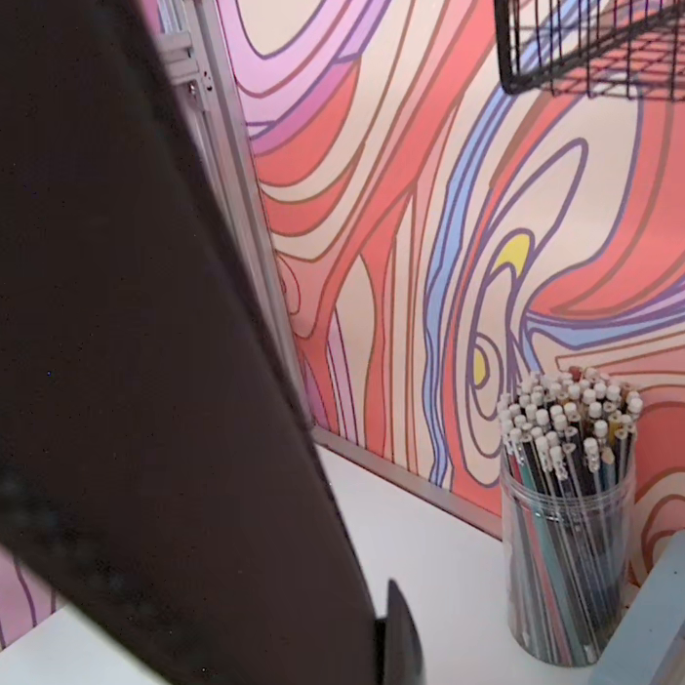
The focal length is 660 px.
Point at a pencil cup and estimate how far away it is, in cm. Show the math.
Pixel: (568, 533)
Endpoints: (508, 565), (625, 569)
Apparent span = √((625 - 508)² + (569 - 565)²) = 117 px
Physical span ≈ 7.7 cm
Depth = focal length · physical span / apparent span = 660 · 7.7 / 117 = 43.4 cm
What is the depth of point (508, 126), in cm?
44.4
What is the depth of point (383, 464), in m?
0.69
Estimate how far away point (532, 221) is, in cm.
46.3
